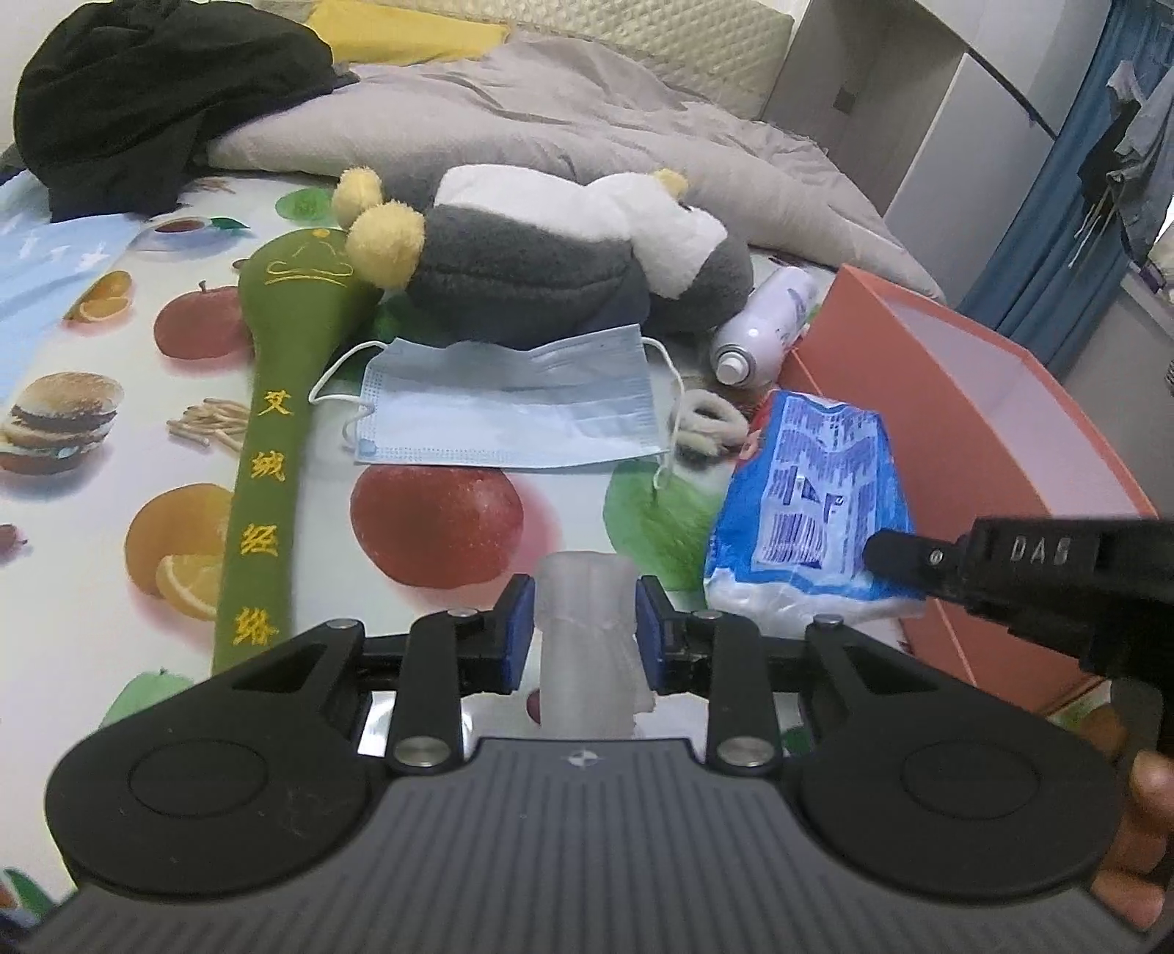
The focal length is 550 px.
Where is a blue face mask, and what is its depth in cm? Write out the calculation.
Position in the image: (572, 402)
Opposite edges: (362, 410), (652, 393)
Span in pixels = sqrt((652 - 362)**2 + (410 - 393)**2) = 290 px
Real span ~ 16.9 cm
Distance from the camera = focal length * real span / span in pixels = 550 * 16.9 / 290 = 32.1 cm
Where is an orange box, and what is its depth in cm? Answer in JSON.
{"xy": [984, 432], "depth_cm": 24.9}
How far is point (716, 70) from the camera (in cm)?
156.6
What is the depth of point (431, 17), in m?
1.248
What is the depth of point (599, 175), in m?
0.548
